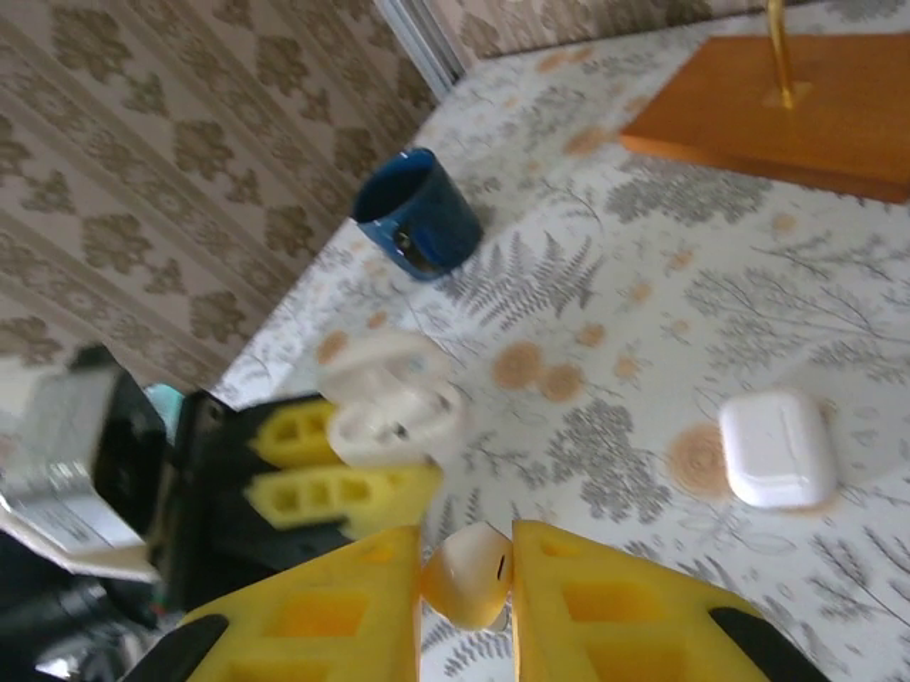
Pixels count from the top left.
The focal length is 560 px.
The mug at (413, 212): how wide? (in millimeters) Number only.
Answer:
80
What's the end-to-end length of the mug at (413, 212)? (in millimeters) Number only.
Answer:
114
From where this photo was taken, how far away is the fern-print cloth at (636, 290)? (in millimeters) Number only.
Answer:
379
